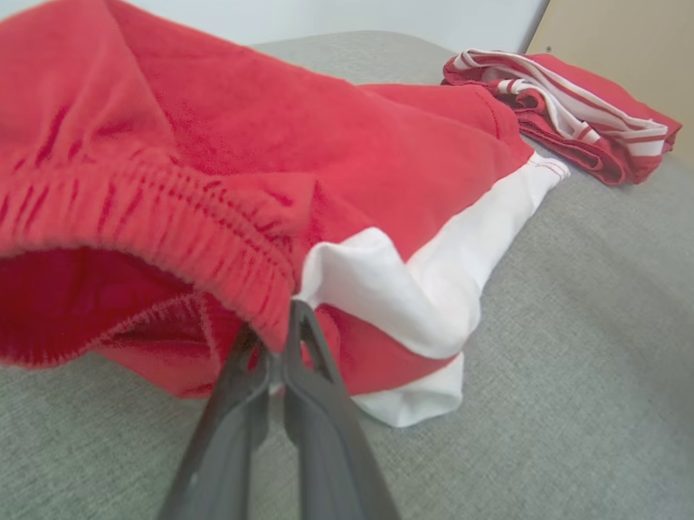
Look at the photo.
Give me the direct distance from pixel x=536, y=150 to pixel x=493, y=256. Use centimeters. About 16.8 centimeters apart.
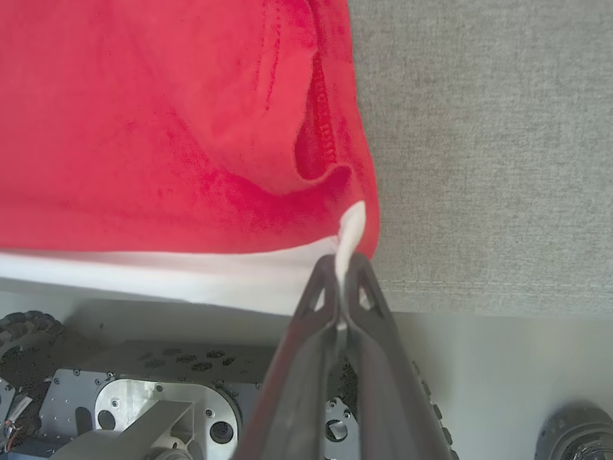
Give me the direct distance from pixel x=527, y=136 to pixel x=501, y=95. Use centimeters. About 2.0 centimeters apart.
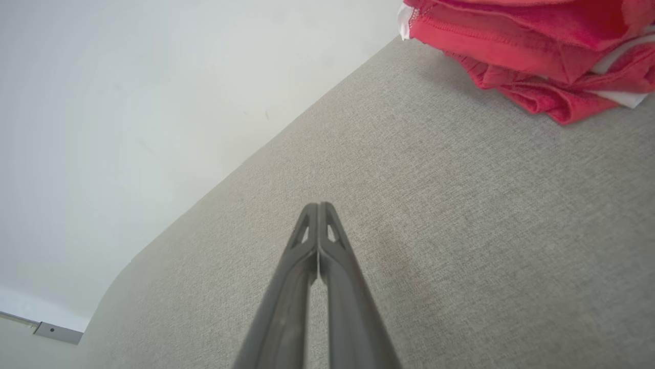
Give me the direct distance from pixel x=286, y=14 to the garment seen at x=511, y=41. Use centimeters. About 48.2 centimeters apart.
